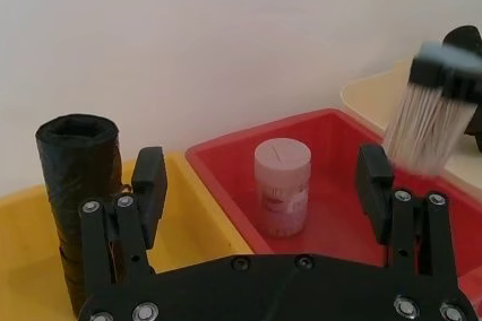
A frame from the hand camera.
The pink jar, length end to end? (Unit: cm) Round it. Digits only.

9

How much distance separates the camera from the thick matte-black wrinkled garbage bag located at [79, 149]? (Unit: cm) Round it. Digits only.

27

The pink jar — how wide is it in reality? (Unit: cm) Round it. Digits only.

5

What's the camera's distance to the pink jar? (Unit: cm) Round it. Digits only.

40

